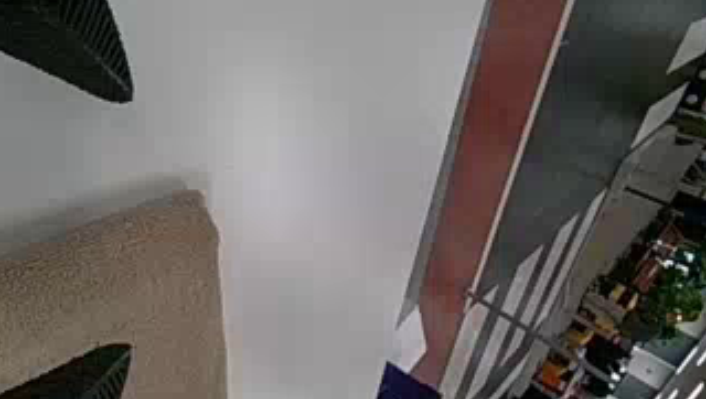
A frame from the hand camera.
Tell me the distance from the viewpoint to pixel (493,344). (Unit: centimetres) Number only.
522.6
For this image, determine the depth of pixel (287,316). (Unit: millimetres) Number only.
467
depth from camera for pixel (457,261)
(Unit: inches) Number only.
130.7
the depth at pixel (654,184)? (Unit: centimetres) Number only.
777.0
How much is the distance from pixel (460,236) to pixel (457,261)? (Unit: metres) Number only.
0.253
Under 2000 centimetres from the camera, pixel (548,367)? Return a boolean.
True
